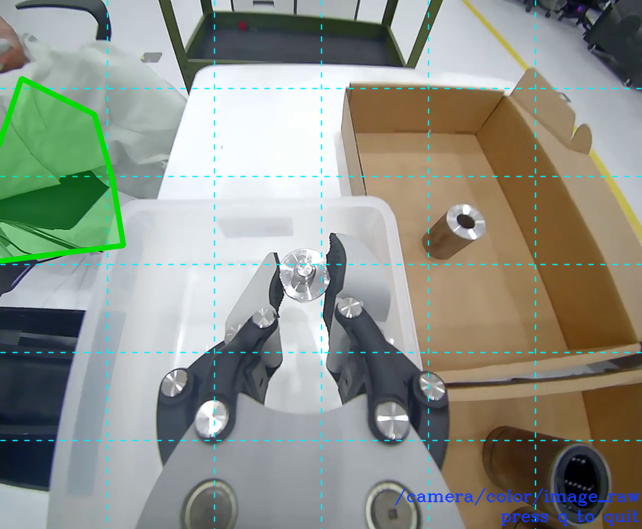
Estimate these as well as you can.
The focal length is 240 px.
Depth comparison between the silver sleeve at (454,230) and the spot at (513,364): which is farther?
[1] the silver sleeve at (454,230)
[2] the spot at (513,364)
[1]
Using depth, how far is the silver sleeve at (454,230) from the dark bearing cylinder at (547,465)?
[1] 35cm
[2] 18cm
[2]
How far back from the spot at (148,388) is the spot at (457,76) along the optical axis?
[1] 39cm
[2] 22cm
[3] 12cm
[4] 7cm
[2]
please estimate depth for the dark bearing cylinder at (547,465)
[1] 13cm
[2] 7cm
[1]
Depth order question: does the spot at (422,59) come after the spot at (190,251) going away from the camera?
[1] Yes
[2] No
[1]
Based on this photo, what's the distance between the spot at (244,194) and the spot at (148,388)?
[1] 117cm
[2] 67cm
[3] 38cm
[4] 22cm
[4]
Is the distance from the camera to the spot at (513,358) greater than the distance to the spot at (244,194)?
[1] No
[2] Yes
[1]
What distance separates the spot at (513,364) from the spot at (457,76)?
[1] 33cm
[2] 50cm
[2]
